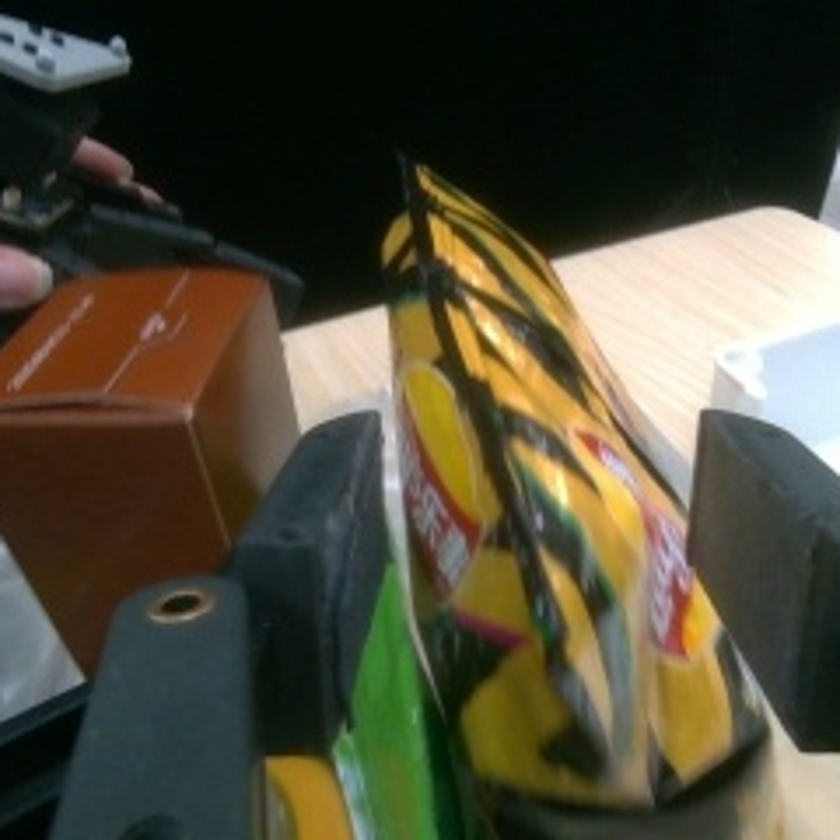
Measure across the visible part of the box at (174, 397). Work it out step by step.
True size: about 7.3 cm
Edges: (6, 534), (275, 317)
Size in the image = sqrt((275 - 6)^2 + (534 - 317)^2) = 346 px
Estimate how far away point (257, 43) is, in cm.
106.3
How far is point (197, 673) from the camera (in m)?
0.057
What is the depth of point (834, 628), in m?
0.072
